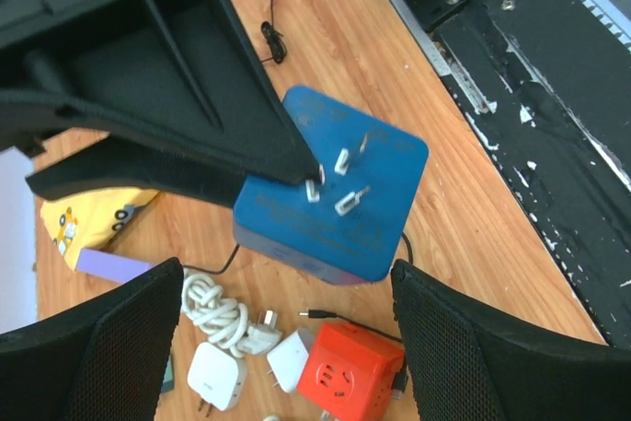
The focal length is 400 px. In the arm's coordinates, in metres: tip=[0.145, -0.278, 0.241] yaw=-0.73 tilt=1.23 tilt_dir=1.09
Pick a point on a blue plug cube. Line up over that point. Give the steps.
Blue plug cube: at (338, 247)
Where the gripper would land: (287, 265)
Error right in the image: about 0.021 m
Error up in the image: about 0.004 m
Image right, in the arm's axes = (cos(yaw), sin(yaw)) = (cos(-0.73), sin(-0.73)) = (0.745, -0.667)
Image up, in the arm's axes = (-sin(yaw), cos(yaw)) = (0.667, 0.745)
Move = error right * image right + error up * image up = 0.021 * (0.745, -0.667) + 0.004 * (0.667, 0.745) = (0.018, -0.011) m
New position = tip + move = (0.145, -0.278) + (0.018, -0.011) = (0.163, -0.289) m
Length of the move = sqrt(0.018^2 + (-0.011)^2) = 0.021 m
Lined up to begin with (within 0.02 m)? 0.021 >= 0.02, so no
